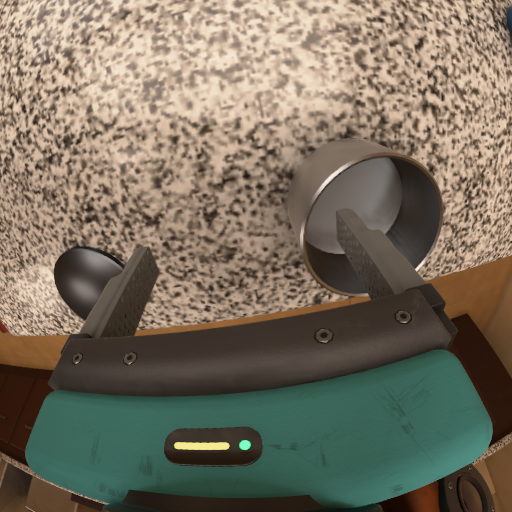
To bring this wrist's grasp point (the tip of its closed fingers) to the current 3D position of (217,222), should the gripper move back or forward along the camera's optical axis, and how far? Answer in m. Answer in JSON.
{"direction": "forward", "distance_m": 0.085}

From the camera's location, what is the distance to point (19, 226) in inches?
8.85

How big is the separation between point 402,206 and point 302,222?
12.6 centimetres

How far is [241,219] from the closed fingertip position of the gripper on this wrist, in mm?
89

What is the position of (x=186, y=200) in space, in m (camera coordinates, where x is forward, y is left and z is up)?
(0.225, 0.061, 0.049)

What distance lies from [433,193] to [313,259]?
0.363 feet

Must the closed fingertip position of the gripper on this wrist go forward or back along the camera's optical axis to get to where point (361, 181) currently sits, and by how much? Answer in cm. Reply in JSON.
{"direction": "forward", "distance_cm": 6.3}

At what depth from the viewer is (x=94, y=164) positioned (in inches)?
7.87

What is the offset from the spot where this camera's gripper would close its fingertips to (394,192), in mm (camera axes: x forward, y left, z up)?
(68, -138, 52)

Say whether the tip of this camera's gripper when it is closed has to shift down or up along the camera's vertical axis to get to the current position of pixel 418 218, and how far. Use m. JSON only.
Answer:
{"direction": "up", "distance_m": 0.024}

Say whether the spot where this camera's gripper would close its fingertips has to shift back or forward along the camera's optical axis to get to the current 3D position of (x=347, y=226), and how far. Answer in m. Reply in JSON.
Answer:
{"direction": "back", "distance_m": 0.026}

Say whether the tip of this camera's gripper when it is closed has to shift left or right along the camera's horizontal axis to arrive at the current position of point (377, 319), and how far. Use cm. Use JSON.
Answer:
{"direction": "right", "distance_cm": 3.8}

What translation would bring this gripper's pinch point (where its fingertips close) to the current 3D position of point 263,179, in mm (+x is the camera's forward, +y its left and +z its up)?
(65, -14, 57)

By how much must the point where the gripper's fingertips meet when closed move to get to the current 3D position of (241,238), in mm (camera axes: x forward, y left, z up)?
(95, 6, 8)

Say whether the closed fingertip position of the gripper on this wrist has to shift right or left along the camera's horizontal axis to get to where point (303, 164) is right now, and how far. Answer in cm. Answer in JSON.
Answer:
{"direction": "right", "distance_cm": 4.6}

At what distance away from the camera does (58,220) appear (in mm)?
226

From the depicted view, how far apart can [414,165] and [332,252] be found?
0.402 feet

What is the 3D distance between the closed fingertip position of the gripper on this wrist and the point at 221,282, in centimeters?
13.1

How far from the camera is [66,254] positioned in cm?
24.0

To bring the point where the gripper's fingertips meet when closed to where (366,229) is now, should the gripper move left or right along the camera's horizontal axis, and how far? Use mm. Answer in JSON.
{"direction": "right", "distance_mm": 61}
